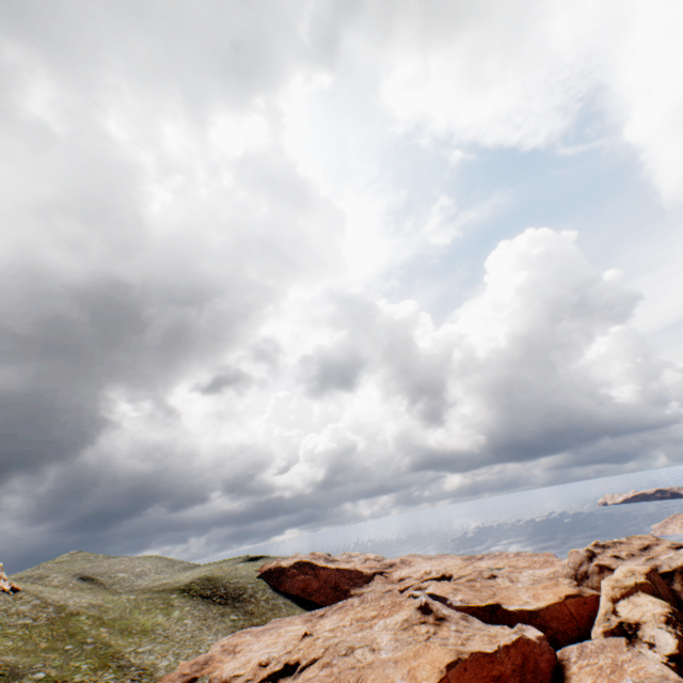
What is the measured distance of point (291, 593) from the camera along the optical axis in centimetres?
7275

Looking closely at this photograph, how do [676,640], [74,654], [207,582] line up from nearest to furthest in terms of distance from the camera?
[676,640]
[74,654]
[207,582]

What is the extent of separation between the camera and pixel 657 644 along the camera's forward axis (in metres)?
43.5

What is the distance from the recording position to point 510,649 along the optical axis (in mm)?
39500

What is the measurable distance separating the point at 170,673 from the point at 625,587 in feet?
219

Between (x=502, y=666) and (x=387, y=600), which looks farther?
(x=387, y=600)

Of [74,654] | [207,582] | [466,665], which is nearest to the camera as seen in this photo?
[466,665]

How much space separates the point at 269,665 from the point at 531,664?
3197 centimetres

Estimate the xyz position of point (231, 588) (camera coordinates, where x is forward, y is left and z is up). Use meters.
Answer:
(68.44, 22.14, -49.51)

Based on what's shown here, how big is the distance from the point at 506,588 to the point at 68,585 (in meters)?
92.7

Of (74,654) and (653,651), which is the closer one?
(653,651)

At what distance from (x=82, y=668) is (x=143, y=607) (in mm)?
18779

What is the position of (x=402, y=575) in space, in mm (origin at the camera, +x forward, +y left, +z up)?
(78688, -14139, -53975)

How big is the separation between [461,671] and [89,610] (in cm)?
6138

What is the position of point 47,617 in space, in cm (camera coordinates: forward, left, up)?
(5428, 4673, -4385)

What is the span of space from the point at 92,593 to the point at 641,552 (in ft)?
374

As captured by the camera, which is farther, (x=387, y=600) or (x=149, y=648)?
(x=387, y=600)

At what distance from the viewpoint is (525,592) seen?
194ft

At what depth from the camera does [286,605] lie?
220ft

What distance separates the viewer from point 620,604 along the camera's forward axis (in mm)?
50438

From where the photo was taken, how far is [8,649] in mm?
45750

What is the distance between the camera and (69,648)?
47.8m

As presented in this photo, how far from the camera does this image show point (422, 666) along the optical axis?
118ft
